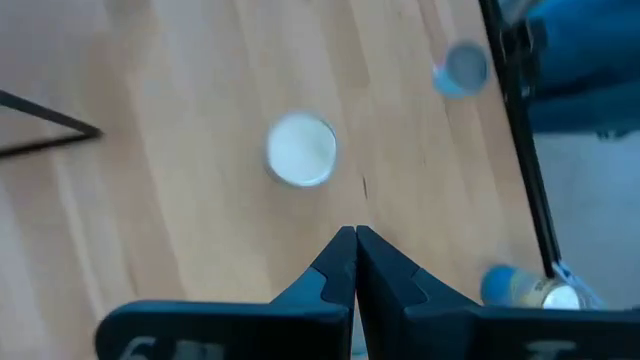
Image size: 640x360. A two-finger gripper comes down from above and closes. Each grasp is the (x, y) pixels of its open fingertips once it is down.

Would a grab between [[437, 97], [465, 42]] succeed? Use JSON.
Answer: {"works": true}

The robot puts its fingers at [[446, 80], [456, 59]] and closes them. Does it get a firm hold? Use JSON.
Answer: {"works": false, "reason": "too_narrow"}

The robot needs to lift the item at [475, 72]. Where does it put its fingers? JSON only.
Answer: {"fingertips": [[441, 45], [471, 101]]}

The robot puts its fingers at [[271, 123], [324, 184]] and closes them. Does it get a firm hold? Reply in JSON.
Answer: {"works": true}

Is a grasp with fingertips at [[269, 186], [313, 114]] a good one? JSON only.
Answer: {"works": true}

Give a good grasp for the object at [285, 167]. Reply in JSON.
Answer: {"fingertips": [[268, 121], [327, 185]]}

